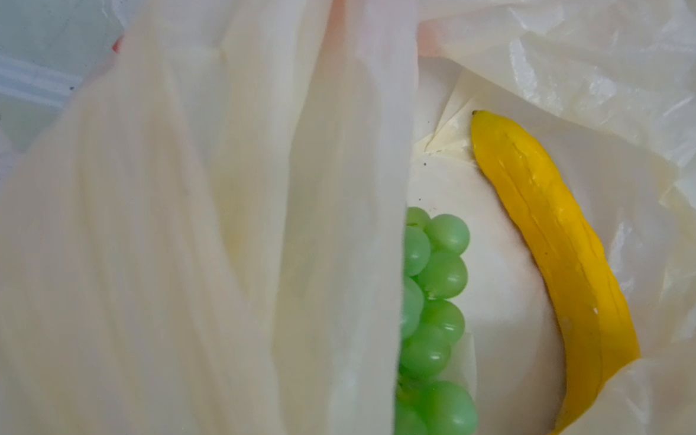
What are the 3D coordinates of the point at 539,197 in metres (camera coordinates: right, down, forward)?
(0.108, -0.009, 0.252)

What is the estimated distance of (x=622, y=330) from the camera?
226 mm

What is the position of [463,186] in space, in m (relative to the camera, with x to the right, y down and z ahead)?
(0.069, -0.016, 0.264)

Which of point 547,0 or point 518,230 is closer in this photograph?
point 547,0

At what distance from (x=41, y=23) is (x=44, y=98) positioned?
4.0 centimetres

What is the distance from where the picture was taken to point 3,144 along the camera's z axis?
147mm

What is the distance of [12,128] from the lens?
15.2cm

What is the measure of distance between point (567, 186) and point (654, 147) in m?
0.048

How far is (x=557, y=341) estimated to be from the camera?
0.245 metres

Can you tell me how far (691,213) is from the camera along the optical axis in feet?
0.752

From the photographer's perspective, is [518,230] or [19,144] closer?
[19,144]

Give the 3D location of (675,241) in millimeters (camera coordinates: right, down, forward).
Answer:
(168, 14, 236)

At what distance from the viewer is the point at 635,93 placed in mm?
222

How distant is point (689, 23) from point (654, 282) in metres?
0.118

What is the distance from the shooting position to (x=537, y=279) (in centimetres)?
26.0

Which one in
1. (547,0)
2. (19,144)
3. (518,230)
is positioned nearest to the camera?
(19,144)

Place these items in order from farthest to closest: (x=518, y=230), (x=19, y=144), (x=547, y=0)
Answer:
(x=518, y=230) > (x=547, y=0) > (x=19, y=144)

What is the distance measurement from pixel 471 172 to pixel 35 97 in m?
0.243

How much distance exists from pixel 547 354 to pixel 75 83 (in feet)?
0.911

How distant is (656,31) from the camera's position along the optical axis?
0.210 m

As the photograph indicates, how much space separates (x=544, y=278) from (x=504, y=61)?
0.120 m

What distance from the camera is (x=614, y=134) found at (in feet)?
0.757

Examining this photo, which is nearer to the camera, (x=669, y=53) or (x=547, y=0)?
(x=547, y=0)
